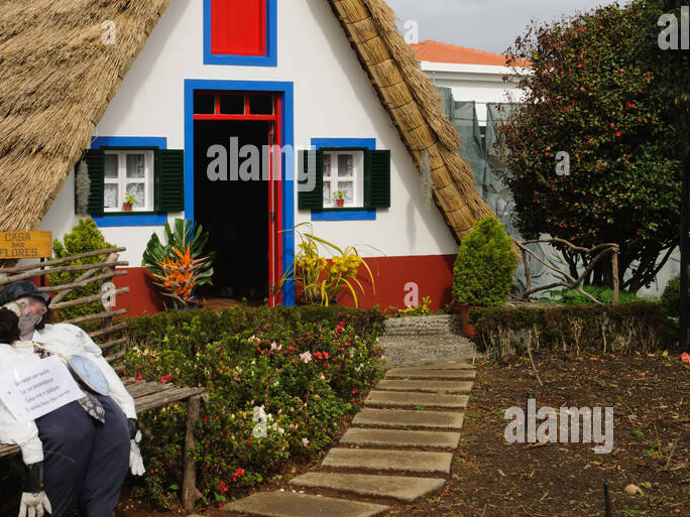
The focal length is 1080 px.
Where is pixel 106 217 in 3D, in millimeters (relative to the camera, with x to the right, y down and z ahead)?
(-2672, -462, 11881)

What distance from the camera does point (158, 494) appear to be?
22.4 feet

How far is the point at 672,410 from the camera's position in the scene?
905cm

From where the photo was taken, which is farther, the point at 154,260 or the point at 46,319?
the point at 154,260

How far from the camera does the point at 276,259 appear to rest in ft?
43.2

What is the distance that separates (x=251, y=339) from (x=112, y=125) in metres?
3.79

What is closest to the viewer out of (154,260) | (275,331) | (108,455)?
(108,455)

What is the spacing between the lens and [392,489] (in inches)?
285

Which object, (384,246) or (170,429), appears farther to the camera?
(384,246)

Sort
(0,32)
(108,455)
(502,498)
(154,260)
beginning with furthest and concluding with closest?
(0,32)
(154,260)
(502,498)
(108,455)

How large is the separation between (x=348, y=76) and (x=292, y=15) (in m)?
1.06

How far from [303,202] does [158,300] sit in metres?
2.24

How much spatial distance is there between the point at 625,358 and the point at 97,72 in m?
6.31

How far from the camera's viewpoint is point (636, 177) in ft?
50.0

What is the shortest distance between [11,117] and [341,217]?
4.21 metres

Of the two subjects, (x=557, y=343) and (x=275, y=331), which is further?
(x=557, y=343)

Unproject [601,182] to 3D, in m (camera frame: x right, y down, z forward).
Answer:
(3.59, -1.07, 15.42)

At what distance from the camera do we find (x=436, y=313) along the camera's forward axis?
13262mm

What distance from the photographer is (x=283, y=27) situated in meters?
13.2

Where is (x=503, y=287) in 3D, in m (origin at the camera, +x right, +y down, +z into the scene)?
(1.88, 0.34, 13.03)

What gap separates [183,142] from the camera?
1244 centimetres

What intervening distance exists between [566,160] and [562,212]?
34.1 inches

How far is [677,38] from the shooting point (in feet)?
35.1
